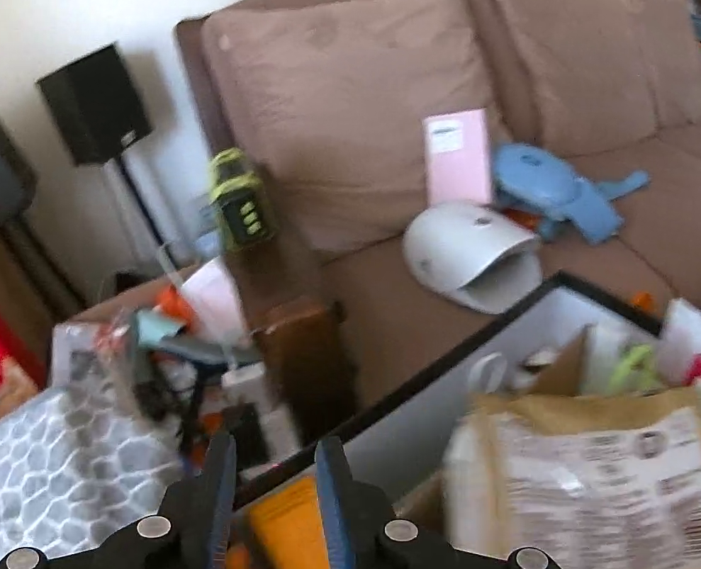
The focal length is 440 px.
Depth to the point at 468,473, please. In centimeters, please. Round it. 15 cm
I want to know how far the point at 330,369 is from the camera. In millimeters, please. 440 mm
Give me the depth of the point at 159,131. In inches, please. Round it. 37 in
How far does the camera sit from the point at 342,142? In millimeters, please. 746 mm
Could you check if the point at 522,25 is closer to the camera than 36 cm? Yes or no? no
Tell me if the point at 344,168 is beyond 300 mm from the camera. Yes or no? yes
